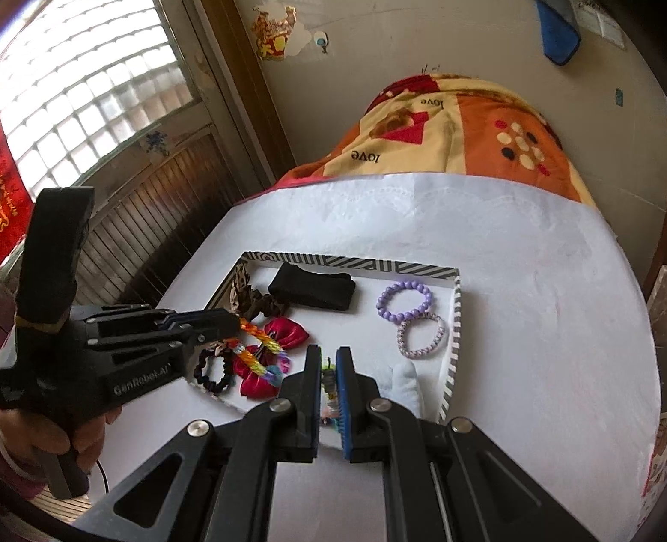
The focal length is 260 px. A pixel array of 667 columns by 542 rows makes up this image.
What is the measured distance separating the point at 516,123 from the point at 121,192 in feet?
2.737

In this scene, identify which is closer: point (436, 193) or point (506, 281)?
point (506, 281)

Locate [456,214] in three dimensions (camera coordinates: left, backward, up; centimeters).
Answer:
(-17.9, -34.7, 8.4)

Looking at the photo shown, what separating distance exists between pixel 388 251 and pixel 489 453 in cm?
33.2

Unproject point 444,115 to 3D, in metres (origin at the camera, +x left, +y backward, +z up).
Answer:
(-0.235, -0.448, 0.329)

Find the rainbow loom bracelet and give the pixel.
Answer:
[260, 344]

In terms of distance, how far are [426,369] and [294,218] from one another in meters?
0.332

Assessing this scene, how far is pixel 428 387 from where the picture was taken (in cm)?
23.8

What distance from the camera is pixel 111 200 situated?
1.254ft

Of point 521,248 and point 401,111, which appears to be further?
point 401,111

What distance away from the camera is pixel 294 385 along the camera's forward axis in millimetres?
89

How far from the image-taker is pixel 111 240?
406mm

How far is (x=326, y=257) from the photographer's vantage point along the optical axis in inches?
14.22

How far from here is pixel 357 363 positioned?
27.8 cm

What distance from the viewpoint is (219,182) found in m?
0.658

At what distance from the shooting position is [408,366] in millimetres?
232
